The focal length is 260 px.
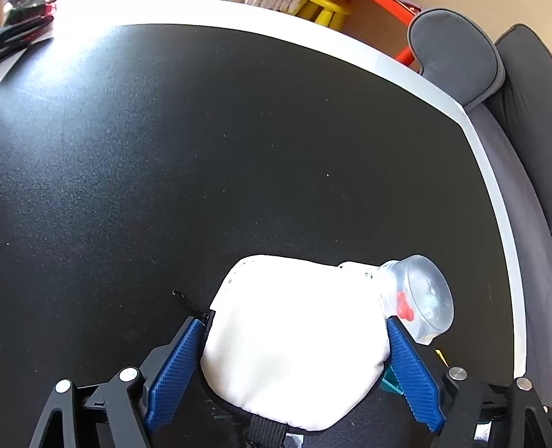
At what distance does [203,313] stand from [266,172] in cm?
9.0

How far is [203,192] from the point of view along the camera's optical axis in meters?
0.14

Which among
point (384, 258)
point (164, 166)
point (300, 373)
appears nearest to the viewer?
point (300, 373)

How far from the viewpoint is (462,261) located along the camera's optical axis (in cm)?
20.6

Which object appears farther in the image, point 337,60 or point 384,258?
point 337,60

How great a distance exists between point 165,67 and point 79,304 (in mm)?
175

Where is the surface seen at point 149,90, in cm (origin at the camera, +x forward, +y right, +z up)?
(15.0, -9.0, 9.7)

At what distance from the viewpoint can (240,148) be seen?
15.7cm

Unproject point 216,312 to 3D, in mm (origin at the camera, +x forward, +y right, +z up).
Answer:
(106, -27, -38)

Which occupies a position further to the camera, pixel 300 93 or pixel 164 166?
pixel 300 93

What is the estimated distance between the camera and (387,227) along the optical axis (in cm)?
17.8

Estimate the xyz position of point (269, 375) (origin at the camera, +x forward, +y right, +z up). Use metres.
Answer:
(0.091, -0.004, -0.060)

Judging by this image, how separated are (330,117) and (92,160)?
17.7cm

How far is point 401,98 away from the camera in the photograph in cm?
27.2

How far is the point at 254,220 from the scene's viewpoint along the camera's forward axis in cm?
14.3

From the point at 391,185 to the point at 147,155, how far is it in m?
0.18

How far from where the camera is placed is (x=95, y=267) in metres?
0.10

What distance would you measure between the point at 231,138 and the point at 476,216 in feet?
0.96

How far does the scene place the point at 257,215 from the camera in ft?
0.47

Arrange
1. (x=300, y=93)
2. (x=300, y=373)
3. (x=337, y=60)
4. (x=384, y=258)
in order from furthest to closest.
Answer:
(x=337, y=60), (x=300, y=93), (x=384, y=258), (x=300, y=373)

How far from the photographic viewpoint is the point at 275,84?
192mm

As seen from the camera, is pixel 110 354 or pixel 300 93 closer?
pixel 110 354

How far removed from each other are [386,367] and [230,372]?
6.6cm
